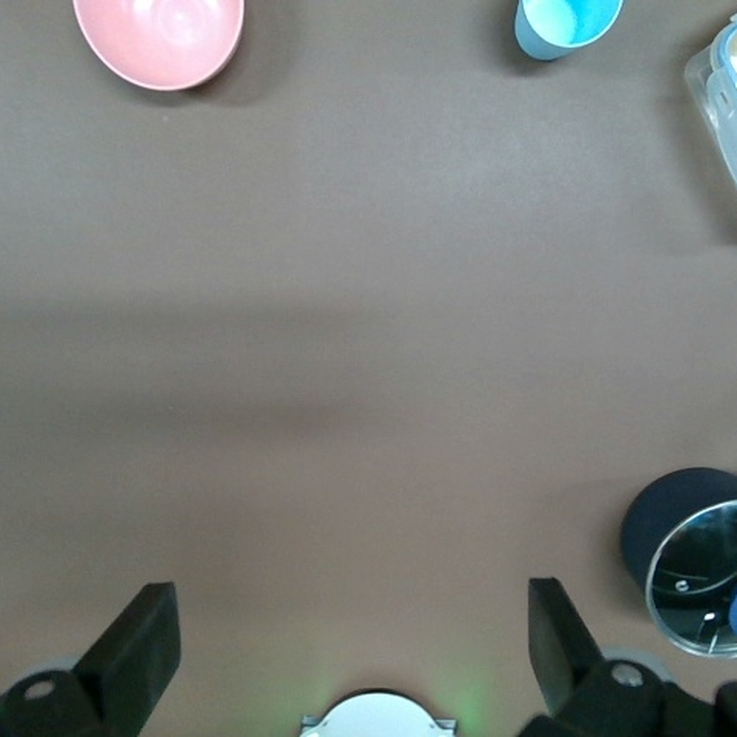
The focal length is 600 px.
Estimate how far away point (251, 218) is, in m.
0.56
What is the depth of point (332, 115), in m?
0.54
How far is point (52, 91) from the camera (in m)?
0.53
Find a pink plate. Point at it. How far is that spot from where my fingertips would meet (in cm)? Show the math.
Where the fingertips would meet: at (356, 587), depth ~ 16.4 cm
Pink plate: at (161, 45), depth ~ 51.3 cm
Ahead = object depth - fingertip depth = 51.3 - 16.4 = 34.9 cm
Right of the fingertips ~ -19.3 cm
Down from the fingertips ~ -34.4 cm
Straight-line distance = sqrt(ahead**2 + right**2 + down**2) = sqrt(34.9**2 + (-19.3)**2 + (-34.4)**2) = 52.7 cm
